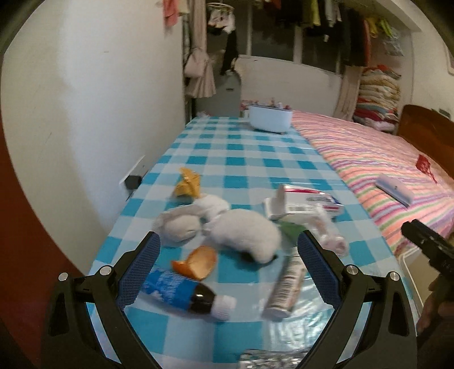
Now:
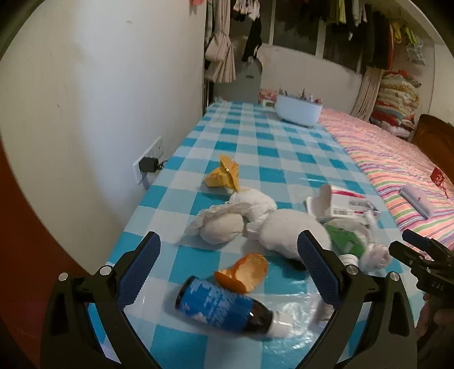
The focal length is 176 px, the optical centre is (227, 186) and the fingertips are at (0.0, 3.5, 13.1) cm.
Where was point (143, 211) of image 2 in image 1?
[123, 219]
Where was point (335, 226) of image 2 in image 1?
[288, 221]
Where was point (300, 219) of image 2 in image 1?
[247, 216]
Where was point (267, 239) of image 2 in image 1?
[216, 234]
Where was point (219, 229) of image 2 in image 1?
[175, 228]
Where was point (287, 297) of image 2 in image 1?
[238, 285]
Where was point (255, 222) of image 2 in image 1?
[211, 222]
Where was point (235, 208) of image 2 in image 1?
[186, 210]
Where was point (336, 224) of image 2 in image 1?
[289, 219]
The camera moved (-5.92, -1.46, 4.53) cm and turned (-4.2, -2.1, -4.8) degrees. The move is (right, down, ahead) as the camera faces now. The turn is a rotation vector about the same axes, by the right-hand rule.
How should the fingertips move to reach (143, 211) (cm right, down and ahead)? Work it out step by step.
Match in image 1: (123, 219)
Lens distortion: too large to triangulate
Depth by eye ≈ 26.2 cm
Right of the camera ≈ -13.7 cm
Down from the camera ≈ 4.1 cm
From the fingertips = (right, down, depth) - fingertips = (-13.7, 4.1, 26.2) - (0.0, 3.5, 13.1) = (-13.7, 0.6, 13.1) cm
If I closed now, would that point be between the fingertips? no
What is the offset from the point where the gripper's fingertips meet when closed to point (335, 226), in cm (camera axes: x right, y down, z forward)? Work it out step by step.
Match in image 1: (288, 221)
Lens distortion: too large to triangulate
Depth by eye ≈ 22.7 cm
Right of the camera ≈ 16.6 cm
Down from the camera ≈ 6.2 cm
From the fingertips = (right, down, depth) - fingertips = (16.6, 6.2, 22.7) - (0.0, 3.5, 13.1) = (16.6, 2.7, 9.6) cm
If I closed now, would that point be between the fingertips? no
